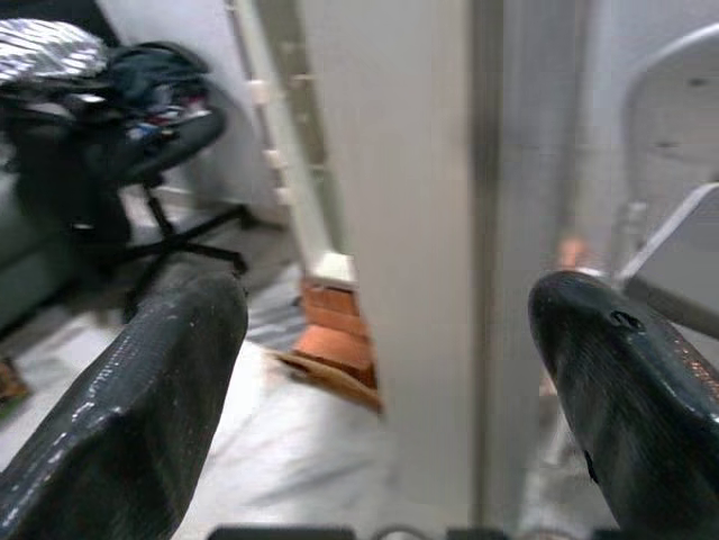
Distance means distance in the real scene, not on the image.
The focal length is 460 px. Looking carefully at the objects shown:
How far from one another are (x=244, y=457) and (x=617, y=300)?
3.257ft

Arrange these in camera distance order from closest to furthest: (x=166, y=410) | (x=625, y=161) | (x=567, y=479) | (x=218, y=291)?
(x=166, y=410)
(x=218, y=291)
(x=625, y=161)
(x=567, y=479)

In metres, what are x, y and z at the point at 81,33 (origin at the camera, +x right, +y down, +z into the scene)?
(-0.747, -0.635, 1.222)

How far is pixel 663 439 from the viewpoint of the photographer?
0.203ft

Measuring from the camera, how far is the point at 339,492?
2.832 feet

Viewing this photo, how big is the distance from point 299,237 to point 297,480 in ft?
1.588

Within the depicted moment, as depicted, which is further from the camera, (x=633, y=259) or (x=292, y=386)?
(x=292, y=386)

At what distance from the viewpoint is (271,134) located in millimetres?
851

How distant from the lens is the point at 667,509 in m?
0.063

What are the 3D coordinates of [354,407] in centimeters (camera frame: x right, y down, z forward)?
(-1.3, 30.2, 100.5)

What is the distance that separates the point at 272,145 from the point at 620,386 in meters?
0.856

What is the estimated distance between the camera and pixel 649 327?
0.231 ft

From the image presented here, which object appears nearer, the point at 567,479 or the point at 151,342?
the point at 151,342

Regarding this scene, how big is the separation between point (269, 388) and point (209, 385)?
1057 millimetres

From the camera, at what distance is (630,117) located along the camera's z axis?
0.503m

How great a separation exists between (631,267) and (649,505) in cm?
69.8

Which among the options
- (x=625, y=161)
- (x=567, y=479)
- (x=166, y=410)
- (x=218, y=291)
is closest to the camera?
(x=166, y=410)

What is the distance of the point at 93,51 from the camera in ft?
3.978

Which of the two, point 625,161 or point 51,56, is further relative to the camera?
point 51,56

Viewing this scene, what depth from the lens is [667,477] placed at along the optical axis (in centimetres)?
6.2

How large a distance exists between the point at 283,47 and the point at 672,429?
895 mm

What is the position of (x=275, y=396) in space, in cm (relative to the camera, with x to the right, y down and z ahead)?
(-19.6, 29.3, 106.2)

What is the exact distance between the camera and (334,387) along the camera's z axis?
105.2 cm
